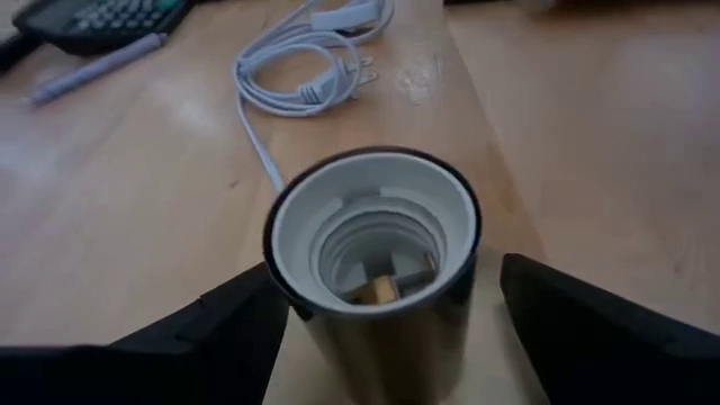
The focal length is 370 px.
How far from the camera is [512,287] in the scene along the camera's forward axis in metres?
0.10

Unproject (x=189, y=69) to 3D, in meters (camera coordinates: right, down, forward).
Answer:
(-0.152, -0.120, 0.318)

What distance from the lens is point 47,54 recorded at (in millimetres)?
408

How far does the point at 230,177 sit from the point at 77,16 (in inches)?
13.75

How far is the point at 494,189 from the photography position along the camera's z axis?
6.61 inches

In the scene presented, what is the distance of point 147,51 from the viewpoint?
1.181 ft

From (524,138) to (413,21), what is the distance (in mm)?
178

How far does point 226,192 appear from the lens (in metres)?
0.20

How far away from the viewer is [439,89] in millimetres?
233

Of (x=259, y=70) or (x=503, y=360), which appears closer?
(x=503, y=360)

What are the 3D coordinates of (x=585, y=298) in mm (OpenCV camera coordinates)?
(46, 19, 75)

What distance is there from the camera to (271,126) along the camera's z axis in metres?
0.23

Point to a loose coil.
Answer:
(309, 73)

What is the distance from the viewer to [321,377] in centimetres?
12.2

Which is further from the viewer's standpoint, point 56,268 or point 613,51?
point 613,51

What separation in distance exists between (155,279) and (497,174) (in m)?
0.17

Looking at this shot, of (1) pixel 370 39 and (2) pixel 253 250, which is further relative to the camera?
(1) pixel 370 39

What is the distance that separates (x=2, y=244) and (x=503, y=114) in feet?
0.93
